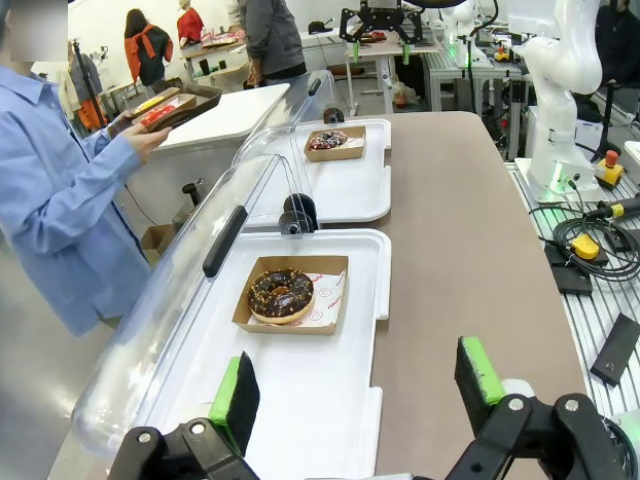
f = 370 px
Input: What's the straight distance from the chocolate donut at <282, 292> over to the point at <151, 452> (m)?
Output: 0.433 m.
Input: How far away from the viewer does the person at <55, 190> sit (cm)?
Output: 52.6 cm.
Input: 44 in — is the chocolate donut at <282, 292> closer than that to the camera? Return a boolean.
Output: True
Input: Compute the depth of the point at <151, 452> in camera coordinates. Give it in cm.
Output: 8.2 cm.
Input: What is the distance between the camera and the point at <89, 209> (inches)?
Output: 20.5 in.
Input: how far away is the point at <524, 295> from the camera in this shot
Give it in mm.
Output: 468 mm.
